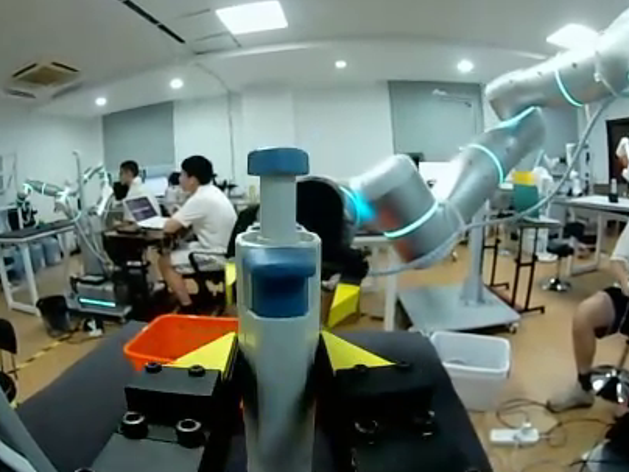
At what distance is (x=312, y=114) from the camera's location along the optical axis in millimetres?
5032

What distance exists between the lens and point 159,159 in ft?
17.45

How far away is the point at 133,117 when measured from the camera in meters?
5.16

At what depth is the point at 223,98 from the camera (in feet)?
16.63

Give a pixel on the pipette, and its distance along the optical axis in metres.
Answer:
(276,338), 0.092 metres

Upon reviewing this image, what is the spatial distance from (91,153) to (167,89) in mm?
2273

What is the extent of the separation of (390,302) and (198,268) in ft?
4.42

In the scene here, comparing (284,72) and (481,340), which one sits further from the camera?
(284,72)

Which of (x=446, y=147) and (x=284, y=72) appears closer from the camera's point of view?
(x=284, y=72)

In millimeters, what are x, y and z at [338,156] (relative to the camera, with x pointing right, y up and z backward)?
(398, 1254, -5157)

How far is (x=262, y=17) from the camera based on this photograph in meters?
2.55

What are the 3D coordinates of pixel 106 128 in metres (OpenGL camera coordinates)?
(-3.956, 2.033, -5.187)

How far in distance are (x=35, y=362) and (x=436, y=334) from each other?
97.17 inches

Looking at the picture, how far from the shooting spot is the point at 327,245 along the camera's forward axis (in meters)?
0.36

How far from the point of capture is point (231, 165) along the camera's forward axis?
5.29 m

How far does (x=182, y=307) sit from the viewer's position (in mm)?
2382

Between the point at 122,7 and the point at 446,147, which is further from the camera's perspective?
the point at 446,147

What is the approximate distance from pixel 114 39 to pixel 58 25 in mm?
708
